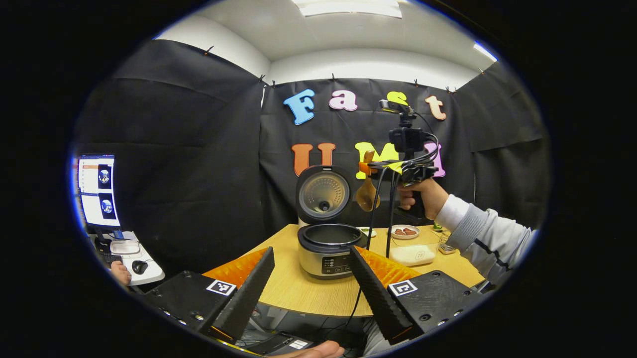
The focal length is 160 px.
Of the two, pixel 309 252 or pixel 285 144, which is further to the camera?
pixel 285 144

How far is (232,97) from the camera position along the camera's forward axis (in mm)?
837

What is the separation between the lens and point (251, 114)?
101.5 centimetres

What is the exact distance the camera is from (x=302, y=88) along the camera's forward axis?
1.119m

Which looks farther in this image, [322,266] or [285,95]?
[285,95]

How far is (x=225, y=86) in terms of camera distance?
75.8cm

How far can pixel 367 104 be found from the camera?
1.053m

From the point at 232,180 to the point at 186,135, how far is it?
446mm

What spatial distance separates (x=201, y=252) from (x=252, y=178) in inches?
26.81

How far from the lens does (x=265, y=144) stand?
1113 millimetres

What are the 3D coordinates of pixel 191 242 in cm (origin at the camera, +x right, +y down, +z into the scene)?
(-71.5, 40.0, 62.3)

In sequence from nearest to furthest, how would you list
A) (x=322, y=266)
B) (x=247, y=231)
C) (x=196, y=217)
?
1. (x=322, y=266)
2. (x=196, y=217)
3. (x=247, y=231)

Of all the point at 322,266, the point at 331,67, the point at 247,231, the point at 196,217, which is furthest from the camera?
the point at 331,67

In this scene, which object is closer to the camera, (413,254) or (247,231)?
(413,254)

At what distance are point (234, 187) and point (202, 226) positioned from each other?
357 mm

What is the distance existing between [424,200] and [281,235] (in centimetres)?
73.8

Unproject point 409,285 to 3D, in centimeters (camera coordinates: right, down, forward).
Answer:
(5.4, 7.0, 6.2)

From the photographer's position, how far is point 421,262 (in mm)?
395

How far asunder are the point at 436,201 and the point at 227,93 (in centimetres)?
123.6

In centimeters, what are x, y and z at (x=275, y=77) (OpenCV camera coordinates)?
(-45.5, -128.4, 135.5)

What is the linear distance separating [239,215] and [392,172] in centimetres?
97.8

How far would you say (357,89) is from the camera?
1.065 metres

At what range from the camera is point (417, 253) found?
0.419 metres
